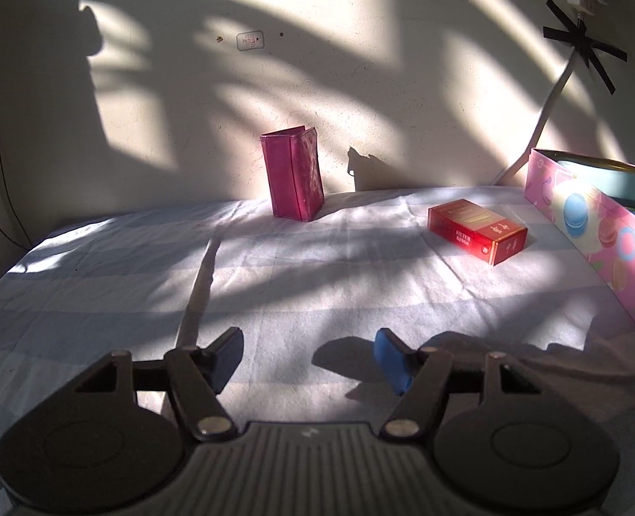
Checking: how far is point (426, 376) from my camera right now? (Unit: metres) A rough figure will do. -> It's roughly 0.08 metres from the lens.
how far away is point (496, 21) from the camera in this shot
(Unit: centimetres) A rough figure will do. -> That's 29 centimetres.
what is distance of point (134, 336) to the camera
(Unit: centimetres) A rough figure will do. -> It's about 21 centimetres away.
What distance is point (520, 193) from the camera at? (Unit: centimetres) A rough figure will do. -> Around 39 centimetres.
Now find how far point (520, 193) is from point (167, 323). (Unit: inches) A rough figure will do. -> Just about 18 inches.
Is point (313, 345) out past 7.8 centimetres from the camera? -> yes
